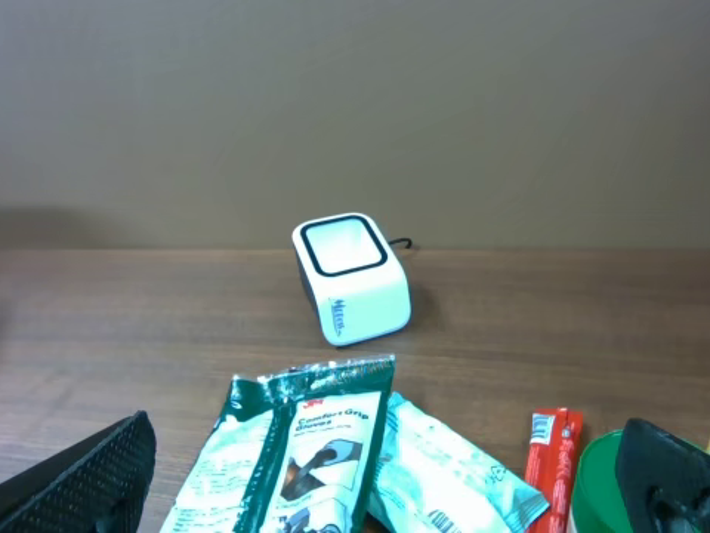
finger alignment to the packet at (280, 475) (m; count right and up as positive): [-0.064, -0.164]
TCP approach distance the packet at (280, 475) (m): 0.137
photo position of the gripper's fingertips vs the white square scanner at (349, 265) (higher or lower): lower
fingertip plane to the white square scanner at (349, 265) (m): 0.342
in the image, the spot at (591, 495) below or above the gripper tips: below
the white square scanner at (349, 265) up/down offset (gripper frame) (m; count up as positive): -0.118
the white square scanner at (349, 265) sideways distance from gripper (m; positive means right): -0.036
